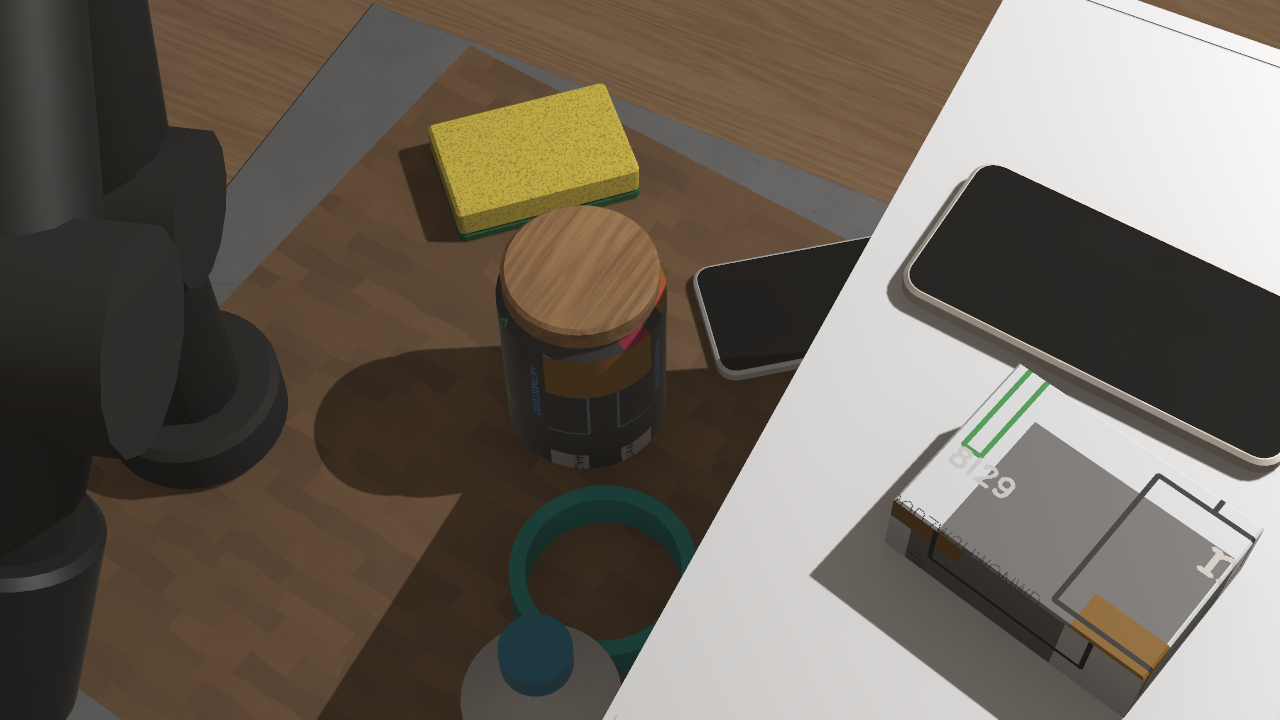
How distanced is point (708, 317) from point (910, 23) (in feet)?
4.27

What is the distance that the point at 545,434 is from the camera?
0.95 m

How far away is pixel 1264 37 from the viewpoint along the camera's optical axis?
2.21m

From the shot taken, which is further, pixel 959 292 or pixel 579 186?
pixel 579 186

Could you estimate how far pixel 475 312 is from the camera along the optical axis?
102.8cm

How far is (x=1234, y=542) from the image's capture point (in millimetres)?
594

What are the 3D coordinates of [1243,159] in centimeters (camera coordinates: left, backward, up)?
(-22.8, -71.6, 7.6)

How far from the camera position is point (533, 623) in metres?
0.75

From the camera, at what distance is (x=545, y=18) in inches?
88.10

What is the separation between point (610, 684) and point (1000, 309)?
9.29 inches

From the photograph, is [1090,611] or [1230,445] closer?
[1090,611]

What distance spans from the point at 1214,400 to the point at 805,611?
0.530 ft

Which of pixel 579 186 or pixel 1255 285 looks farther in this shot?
pixel 579 186

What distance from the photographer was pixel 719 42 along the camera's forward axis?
2.21 m

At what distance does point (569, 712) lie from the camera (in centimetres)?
76.3

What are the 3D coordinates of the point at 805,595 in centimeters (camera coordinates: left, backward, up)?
(-5.4, -61.9, -7.7)

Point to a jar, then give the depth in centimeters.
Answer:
[583,335], 87.1 centimeters

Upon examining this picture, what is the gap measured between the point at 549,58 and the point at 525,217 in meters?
1.18

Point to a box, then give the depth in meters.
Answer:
[1071, 537], 0.595 meters
